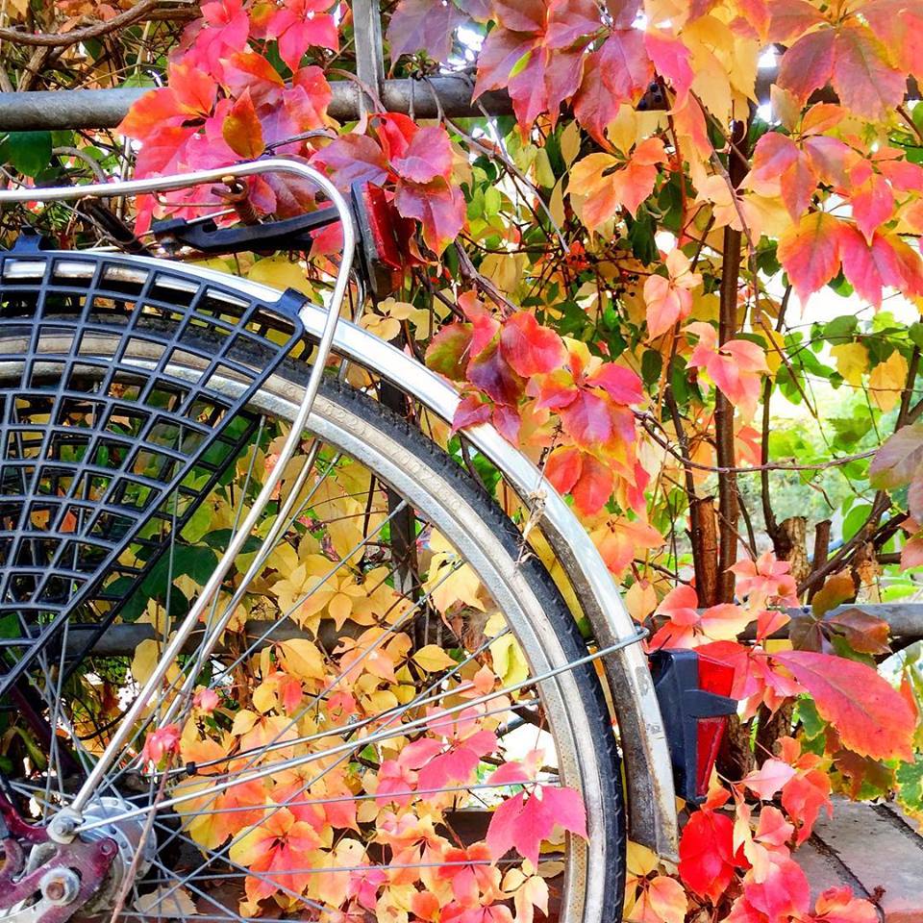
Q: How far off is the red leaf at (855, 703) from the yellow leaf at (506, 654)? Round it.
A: 0.19 m.
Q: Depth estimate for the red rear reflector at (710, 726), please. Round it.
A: 0.67 m.
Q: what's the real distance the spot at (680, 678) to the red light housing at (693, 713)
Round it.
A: 0.02 m.
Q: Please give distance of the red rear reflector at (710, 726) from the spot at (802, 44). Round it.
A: 0.36 m.
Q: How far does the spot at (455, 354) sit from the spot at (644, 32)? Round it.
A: 0.19 m.
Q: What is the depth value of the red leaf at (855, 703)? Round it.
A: 0.65 m.
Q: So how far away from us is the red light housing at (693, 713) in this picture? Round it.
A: 0.66 m.
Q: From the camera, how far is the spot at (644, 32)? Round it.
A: 0.60 m.
